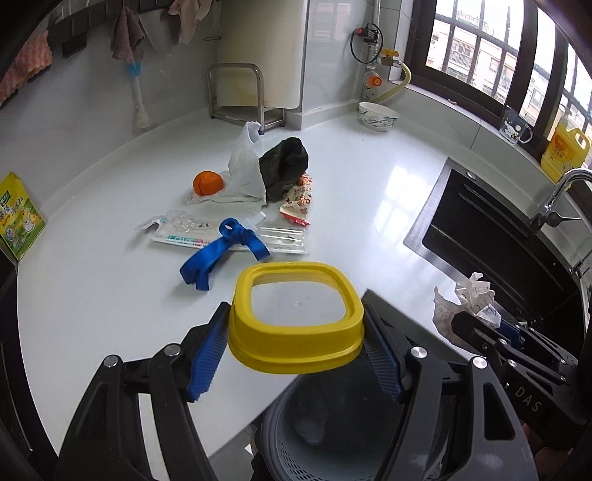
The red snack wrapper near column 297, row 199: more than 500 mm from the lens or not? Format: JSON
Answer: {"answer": false}
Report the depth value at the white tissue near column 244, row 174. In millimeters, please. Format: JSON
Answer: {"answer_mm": 272}
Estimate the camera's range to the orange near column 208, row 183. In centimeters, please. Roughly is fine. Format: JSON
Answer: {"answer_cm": 30}
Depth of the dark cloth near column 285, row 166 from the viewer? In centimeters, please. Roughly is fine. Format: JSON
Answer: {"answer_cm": 28}
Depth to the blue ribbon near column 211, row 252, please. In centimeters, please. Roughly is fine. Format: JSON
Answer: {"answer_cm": 22}
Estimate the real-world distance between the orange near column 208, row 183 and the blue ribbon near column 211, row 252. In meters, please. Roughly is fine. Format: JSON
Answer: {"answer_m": 0.14}
